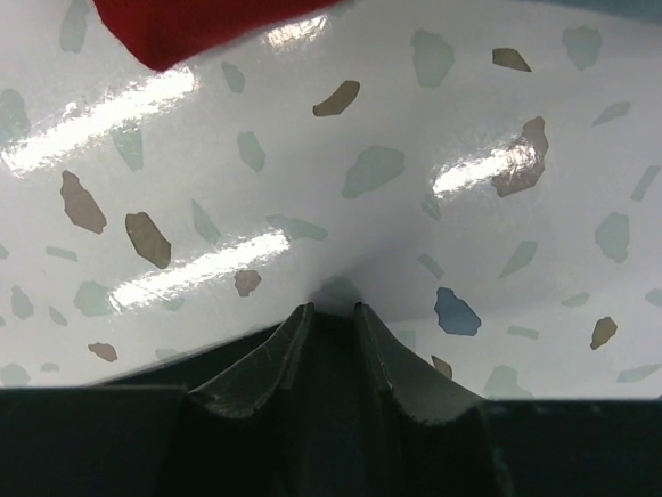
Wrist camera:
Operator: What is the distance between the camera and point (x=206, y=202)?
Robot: Roughly 13.9 cm from the viewpoint.
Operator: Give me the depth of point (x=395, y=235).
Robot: It's roughly 13.8 cm from the lens.
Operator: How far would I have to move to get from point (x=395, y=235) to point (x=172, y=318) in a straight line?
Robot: I'd say 8.5 cm.
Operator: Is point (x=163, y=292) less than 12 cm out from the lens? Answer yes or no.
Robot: No
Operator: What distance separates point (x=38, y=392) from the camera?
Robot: 3.5 cm.
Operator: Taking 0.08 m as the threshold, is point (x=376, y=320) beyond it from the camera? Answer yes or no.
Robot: Yes
